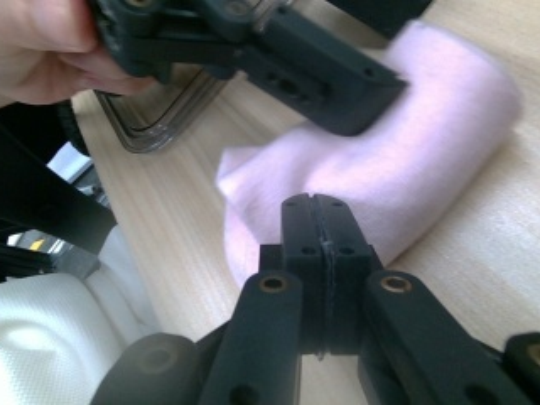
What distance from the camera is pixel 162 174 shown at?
0.189 meters

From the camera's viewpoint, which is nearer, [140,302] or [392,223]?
[392,223]

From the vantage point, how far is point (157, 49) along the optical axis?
9.2cm

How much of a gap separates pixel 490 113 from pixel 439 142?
0.015m

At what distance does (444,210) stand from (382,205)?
0.109ft

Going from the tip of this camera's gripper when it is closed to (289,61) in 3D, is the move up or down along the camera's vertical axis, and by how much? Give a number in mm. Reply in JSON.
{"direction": "up", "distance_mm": 44}

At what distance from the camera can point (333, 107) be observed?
0.090 metres

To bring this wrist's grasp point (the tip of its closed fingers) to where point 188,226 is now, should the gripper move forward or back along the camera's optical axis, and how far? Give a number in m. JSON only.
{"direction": "forward", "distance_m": 0.057}

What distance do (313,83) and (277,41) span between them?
1.4 centimetres

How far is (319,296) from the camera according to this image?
74mm

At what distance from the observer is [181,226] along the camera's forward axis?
0.171 m

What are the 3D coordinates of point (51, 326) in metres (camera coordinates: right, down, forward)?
(-0.151, 0.086, 0.256)

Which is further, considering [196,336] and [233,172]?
[196,336]

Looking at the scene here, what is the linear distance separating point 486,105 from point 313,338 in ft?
0.249

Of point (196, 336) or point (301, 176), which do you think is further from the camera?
point (196, 336)

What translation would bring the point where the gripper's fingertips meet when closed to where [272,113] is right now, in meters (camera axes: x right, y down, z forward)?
(-0.011, -0.045, 0.051)

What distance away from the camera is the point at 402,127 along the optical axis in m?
0.098

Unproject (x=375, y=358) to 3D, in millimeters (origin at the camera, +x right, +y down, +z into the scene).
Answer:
(20, 29, 68)

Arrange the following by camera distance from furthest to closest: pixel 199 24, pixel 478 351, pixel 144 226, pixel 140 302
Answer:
pixel 140 302
pixel 144 226
pixel 199 24
pixel 478 351

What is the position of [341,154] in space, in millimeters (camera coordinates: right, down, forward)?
(19, -13, 96)

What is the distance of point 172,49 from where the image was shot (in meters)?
0.093

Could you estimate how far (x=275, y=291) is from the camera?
64mm

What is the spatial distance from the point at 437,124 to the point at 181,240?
0.385 ft

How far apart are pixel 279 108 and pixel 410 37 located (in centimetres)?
6.8

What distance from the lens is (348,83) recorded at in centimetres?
8.4

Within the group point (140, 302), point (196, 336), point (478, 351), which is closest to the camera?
point (478, 351)

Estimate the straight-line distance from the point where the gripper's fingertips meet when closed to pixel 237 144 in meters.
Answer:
0.071
